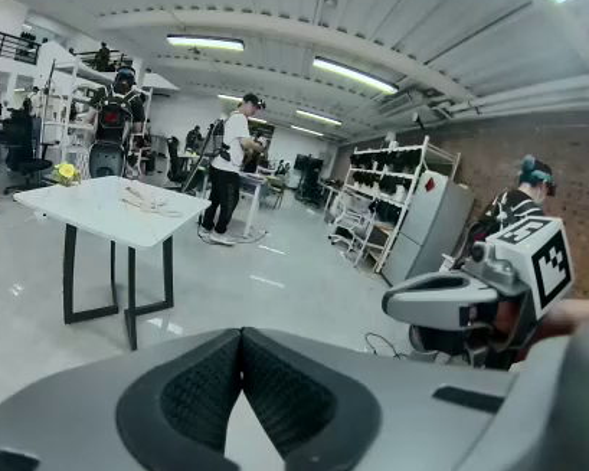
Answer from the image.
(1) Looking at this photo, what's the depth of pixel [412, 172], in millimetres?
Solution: About 3071 millimetres.
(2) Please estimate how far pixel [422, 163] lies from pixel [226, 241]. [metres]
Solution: ~2.829 metres
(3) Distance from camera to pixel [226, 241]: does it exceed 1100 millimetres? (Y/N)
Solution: Y
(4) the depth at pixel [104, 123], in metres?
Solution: It's roughly 1.327 metres from the lens.
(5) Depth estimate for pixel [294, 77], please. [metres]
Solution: Close to 3.942 metres.
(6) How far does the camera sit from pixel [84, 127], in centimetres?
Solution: That's 198.3 centimetres.
